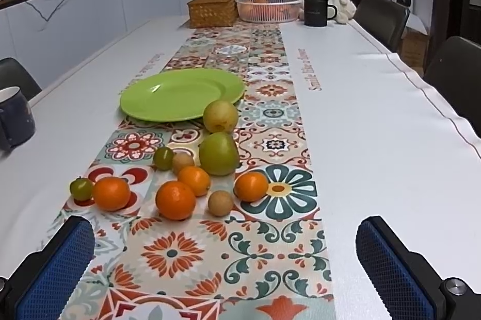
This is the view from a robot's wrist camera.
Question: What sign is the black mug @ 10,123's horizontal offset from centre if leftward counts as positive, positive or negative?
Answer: positive

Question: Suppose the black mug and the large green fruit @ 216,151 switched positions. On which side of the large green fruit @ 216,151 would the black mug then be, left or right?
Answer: right

